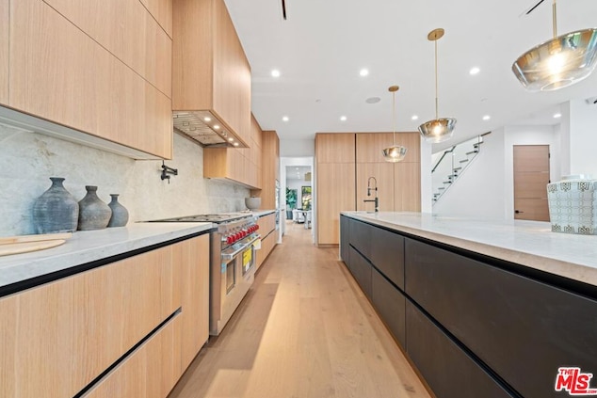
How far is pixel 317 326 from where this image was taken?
206 centimetres

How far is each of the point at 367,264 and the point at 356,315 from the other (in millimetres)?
547

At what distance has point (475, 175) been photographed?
6.90 metres

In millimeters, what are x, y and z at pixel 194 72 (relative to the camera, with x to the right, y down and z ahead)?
(-843, -1021, 1892)

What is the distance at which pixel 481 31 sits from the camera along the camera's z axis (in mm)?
2628

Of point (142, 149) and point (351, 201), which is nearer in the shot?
point (142, 149)

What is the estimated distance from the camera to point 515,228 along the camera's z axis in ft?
4.31

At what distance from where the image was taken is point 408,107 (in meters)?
4.71

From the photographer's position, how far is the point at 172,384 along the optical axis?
1.24m

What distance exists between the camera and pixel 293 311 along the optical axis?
233 centimetres

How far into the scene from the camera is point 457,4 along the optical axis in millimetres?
2247

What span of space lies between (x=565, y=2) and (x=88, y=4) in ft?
12.8

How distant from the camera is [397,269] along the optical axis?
67.2 inches

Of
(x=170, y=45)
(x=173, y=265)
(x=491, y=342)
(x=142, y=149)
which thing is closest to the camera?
(x=491, y=342)

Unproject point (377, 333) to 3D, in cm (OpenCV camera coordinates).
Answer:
(66, 112, 194)

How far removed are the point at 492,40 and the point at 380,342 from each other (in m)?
3.58

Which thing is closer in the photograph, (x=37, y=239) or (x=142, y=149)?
(x=37, y=239)

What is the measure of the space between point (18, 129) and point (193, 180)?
1737 millimetres

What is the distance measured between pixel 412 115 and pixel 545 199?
173 inches

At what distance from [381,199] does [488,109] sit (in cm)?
289

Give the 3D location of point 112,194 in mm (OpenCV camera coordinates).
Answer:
(-1271, -31, 1599)

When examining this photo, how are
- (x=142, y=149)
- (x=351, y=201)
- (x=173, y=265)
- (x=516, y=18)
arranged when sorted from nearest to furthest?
(x=173, y=265) < (x=142, y=149) < (x=516, y=18) < (x=351, y=201)
